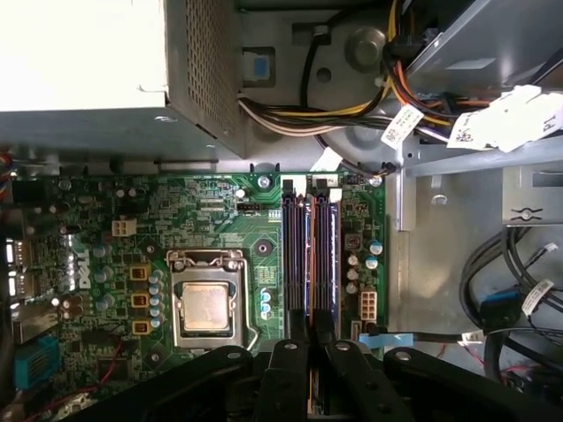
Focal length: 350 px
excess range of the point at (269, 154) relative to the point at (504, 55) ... 8 centimetres
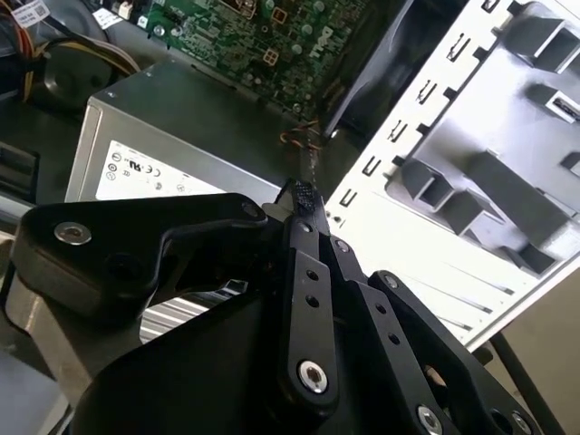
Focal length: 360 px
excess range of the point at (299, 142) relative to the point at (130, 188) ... 7 centimetres
